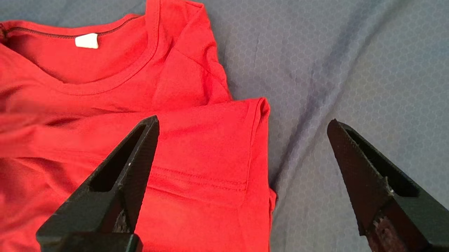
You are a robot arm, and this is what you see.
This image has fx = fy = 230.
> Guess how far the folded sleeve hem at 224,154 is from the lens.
8.8 inches.
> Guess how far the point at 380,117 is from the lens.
8.9 inches.
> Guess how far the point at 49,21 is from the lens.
12.8 inches.
